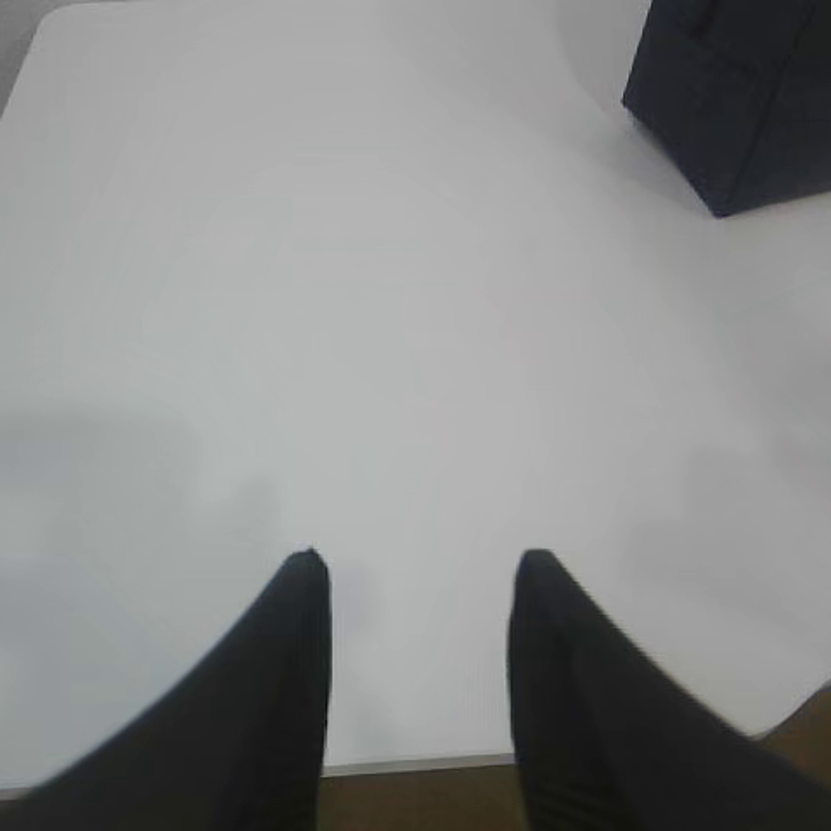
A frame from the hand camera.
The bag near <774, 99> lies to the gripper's right.
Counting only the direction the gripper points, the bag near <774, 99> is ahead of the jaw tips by thirty-nine centimetres.
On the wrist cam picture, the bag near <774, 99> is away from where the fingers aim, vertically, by five centimetres up.
